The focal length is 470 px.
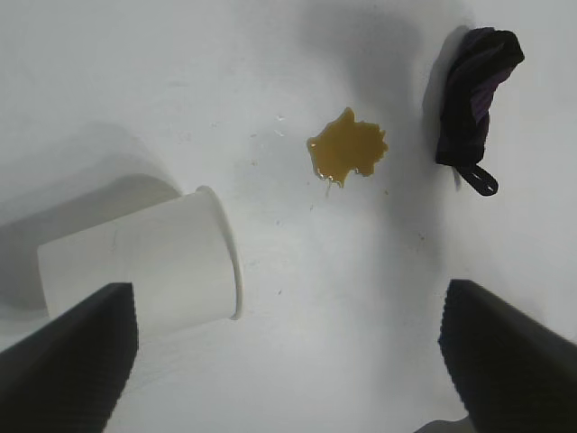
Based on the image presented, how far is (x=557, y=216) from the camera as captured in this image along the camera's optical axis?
51.2cm

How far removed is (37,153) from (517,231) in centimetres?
42.9

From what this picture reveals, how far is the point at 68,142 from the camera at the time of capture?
0.234 metres

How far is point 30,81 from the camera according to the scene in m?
0.221

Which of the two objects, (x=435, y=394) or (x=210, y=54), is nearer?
(x=210, y=54)

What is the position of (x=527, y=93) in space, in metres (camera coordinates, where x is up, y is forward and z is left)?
(0.103, 0.437, -0.218)

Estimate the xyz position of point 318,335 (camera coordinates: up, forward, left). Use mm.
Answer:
(-99, 352, -19)

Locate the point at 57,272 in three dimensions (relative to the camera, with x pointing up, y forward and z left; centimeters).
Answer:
(-2.9, 19.8, 10.0)

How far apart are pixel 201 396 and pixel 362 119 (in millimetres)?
218

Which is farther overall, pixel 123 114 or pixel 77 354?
pixel 123 114

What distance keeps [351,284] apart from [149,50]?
21.8 centimetres

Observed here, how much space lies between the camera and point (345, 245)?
34.8cm

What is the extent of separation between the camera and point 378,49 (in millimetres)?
328

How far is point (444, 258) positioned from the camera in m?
0.417

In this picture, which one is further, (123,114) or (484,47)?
(484,47)

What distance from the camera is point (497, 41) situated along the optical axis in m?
0.356

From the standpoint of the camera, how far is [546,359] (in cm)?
8.2

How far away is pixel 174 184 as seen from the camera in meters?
0.266

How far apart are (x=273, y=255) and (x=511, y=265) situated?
28.9 centimetres

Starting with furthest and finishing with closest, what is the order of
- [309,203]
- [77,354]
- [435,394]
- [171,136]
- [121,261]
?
[435,394] > [309,203] > [171,136] > [121,261] > [77,354]

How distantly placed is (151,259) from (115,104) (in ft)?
0.292

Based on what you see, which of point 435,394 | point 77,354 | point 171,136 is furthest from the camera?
point 435,394

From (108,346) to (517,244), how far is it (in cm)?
46.1
